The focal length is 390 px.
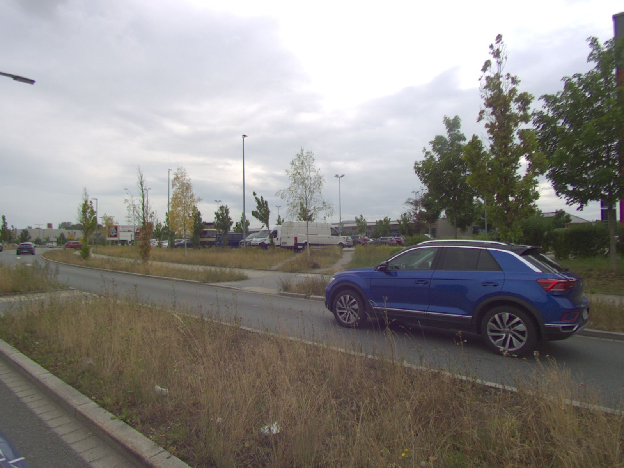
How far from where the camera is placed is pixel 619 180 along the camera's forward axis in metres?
12.7

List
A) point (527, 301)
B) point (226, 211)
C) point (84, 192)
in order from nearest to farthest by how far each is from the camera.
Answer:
point (527, 301) → point (84, 192) → point (226, 211)

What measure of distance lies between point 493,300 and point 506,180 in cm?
461

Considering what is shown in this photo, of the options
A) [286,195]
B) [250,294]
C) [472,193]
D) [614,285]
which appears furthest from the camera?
[286,195]

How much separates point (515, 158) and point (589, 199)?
22.6 feet

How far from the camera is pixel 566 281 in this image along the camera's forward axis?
500 centimetres

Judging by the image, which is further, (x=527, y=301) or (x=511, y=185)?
(x=511, y=185)

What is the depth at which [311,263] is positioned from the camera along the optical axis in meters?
21.5

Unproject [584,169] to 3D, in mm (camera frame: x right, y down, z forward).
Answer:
(8947, -2082, 13283)

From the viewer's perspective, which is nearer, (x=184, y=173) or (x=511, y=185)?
(x=511, y=185)

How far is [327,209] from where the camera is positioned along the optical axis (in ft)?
71.1

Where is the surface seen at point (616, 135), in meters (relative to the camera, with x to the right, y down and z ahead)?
(9.19, -2.90, 12.23)

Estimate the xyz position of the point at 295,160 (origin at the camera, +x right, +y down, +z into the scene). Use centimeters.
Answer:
(-101, -422, 2279)

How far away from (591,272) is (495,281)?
1049 millimetres

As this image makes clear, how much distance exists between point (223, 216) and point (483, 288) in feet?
112

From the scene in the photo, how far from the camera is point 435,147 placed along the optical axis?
16540 millimetres

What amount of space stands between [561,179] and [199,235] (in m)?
36.5

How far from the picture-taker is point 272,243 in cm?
3248

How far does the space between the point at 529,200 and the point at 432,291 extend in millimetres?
4560

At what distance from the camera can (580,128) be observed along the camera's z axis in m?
13.6

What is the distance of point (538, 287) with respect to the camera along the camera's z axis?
204 inches

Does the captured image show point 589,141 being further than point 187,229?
No

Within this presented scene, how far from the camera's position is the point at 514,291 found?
5.31m
